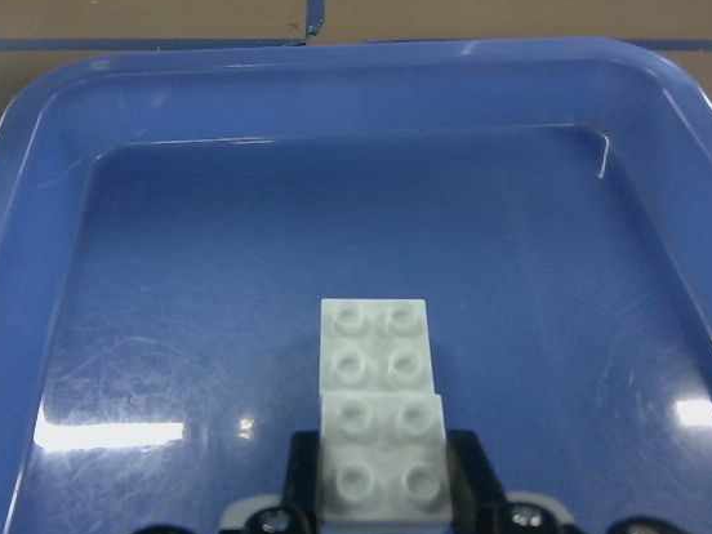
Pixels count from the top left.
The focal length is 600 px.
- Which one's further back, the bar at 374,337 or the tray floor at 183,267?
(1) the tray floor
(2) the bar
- (1) the tray floor
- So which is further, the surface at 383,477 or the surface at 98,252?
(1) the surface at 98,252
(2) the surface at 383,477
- (1) the surface at 98,252
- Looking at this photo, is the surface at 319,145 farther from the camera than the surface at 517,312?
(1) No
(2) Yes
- (2) Yes
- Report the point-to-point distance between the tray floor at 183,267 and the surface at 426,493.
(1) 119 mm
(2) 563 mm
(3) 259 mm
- (1) 119 mm
